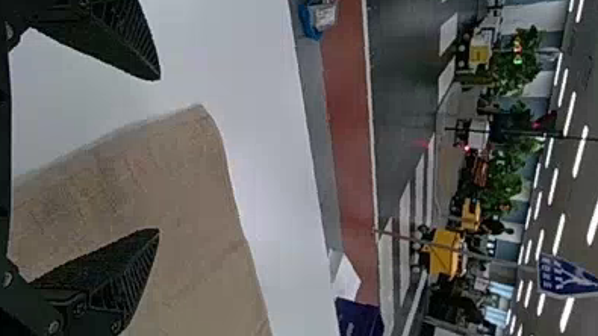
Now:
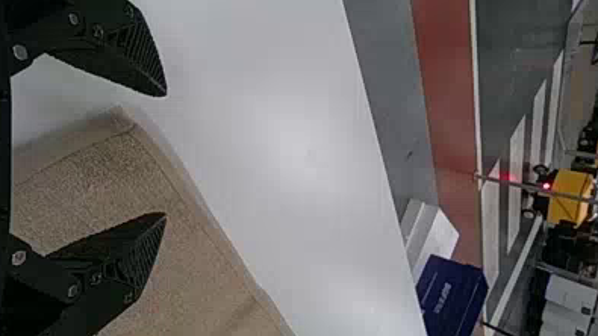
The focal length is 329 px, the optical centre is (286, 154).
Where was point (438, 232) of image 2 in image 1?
[343, 276]
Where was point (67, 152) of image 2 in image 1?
[180, 125]
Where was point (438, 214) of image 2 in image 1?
[343, 259]
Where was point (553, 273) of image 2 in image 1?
[436, 325]
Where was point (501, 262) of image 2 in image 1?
[396, 314]
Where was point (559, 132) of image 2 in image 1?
[435, 198]
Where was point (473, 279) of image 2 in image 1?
[371, 317]
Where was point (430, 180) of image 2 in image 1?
[337, 231]
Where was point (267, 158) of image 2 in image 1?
[257, 153]
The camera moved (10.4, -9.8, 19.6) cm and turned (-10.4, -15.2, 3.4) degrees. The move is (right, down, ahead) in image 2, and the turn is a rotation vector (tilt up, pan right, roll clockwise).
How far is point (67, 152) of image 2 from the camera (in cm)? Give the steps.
Same point in image 1: (180, 125)
Lens distortion: small
Corrected for the turn = (180, 125) rotated by (10.4, 15.2, -3.4) degrees = (266, 70)
Parallax in x = 266 - 67 = 199 px
Pixels from centre = 266 - 286 = -20 px
Depth = (focal length * move right - pixels from centre * move ahead) / parallax = (329 * 10.4 - (-20) * 19.6) / 199 = (3421.6 - (-392)) / 199 = 3813.6 / 199 = 19.2 cm
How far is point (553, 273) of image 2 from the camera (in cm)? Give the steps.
Same point in image 1: (436, 325)
Lens distortion: small
Corrected for the turn = (436, 325) rotated by (10.4, 15.2, -3.4) degrees = (551, 265)
Parallax in y = 265 - 273 = -8 px, too small to triangulate
Depth: about 722.1 cm
